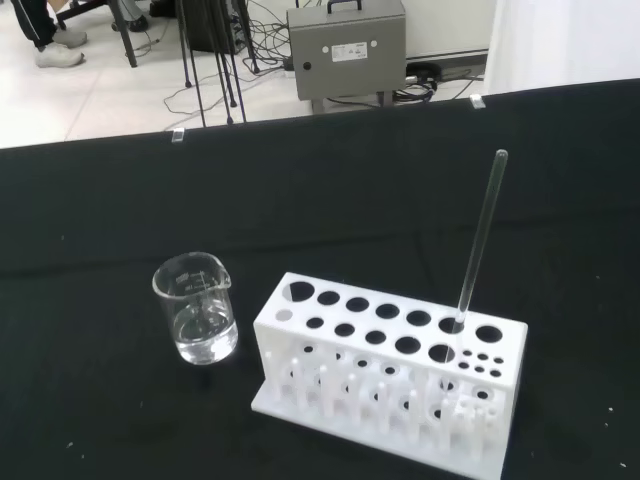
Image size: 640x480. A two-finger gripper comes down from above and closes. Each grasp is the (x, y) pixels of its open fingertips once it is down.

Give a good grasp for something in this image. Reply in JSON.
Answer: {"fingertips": [[149, 308], [238, 280]]}

